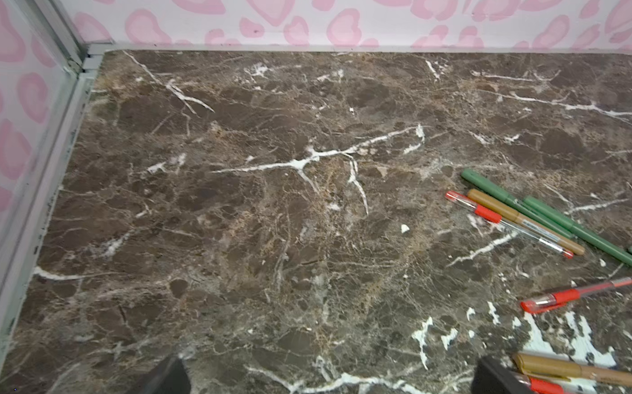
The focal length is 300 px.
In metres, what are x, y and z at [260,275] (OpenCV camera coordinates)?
(-0.054, 0.073, 0.302)

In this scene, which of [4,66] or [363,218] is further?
[4,66]

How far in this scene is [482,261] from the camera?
322 mm

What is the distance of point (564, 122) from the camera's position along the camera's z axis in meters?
0.434

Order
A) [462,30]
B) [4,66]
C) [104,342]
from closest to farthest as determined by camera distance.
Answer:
[104,342] → [4,66] → [462,30]

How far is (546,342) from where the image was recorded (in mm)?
287

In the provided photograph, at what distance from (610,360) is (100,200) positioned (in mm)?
539

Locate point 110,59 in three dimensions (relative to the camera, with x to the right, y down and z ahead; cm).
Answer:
(-28.1, -17.7, 43.1)

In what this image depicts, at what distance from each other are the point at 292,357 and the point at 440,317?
147mm

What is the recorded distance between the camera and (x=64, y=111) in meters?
0.414

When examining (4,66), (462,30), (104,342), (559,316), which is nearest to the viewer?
(104,342)

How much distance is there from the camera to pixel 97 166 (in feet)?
1.144

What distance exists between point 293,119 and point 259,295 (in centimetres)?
21.6

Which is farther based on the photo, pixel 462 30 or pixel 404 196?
pixel 462 30

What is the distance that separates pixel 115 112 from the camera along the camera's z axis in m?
0.387

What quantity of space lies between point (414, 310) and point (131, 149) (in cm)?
35.6

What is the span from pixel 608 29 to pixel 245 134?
672 mm

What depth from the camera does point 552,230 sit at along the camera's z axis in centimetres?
33.5

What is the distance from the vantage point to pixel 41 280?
287mm

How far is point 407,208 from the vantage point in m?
0.348

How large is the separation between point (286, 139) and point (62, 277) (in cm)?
25.9

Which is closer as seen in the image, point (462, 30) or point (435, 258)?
point (435, 258)

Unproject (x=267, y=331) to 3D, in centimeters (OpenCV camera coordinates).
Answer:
(-4.4, 11.6, 27.8)
